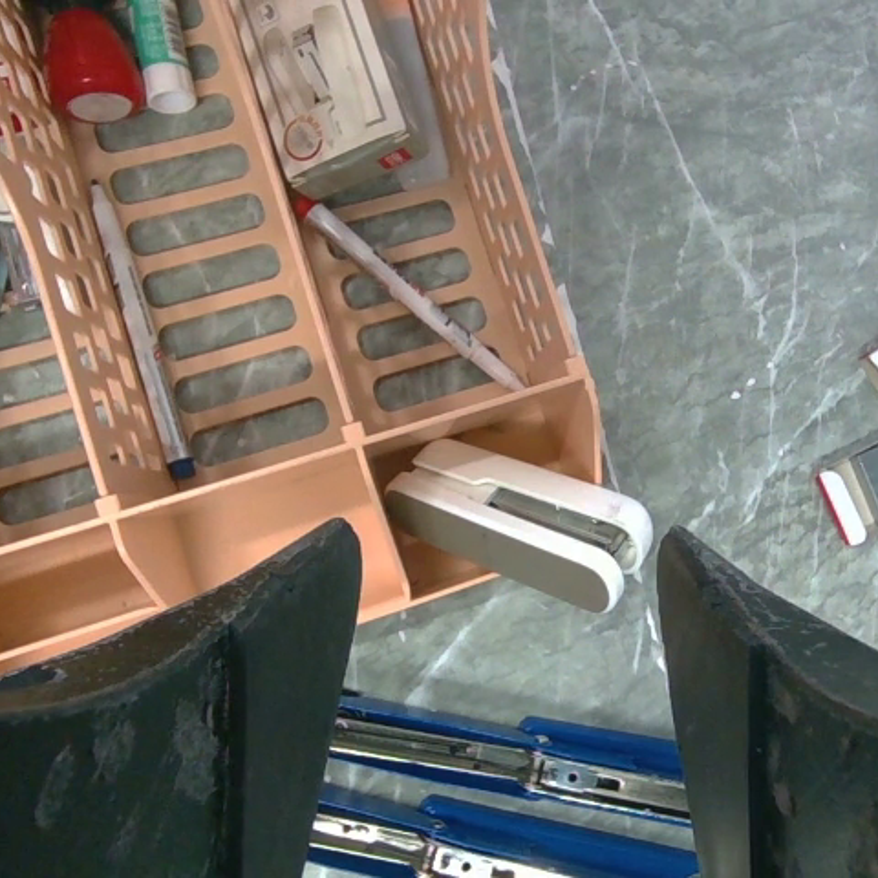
### how much distance between gripper fingers and the white stapler
In centimetres, please.
14.1

